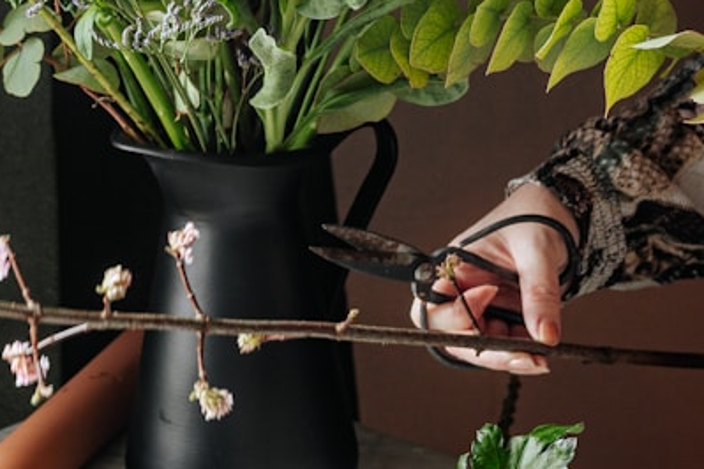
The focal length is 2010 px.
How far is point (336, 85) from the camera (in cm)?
121.7
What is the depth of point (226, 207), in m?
1.217
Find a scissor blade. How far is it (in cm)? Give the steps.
Pixel: (371, 253)
Edges: (311, 247), (422, 261)
Size in the image = sqrt((422 - 311)^2 + (261 - 247)^2) = 112 px
Actual size: about 6.6 cm
Depth = focal length * actual size / size in the image = 2010 * 6.6 / 112 = 118.4 cm
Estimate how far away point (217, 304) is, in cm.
122.5
